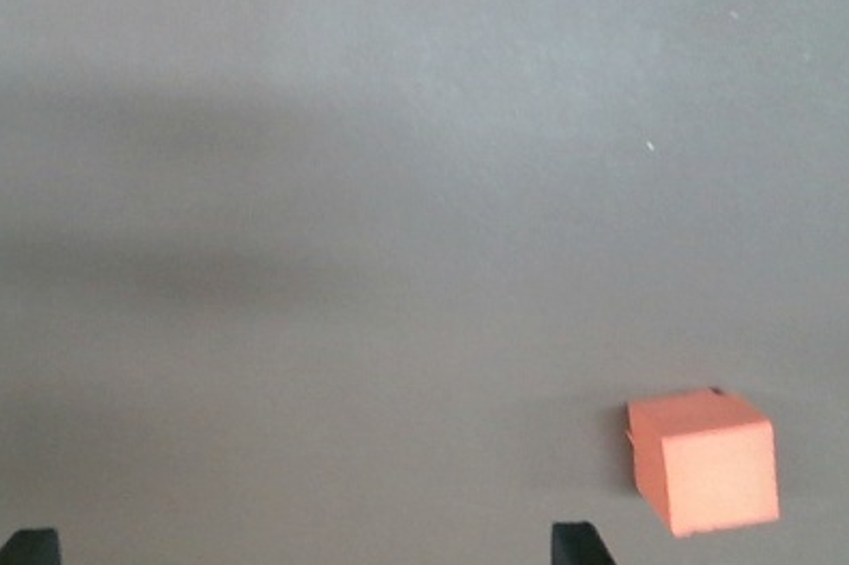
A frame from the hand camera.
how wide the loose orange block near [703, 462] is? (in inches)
3.3 in.

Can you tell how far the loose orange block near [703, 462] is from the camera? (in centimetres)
45.8 cm.

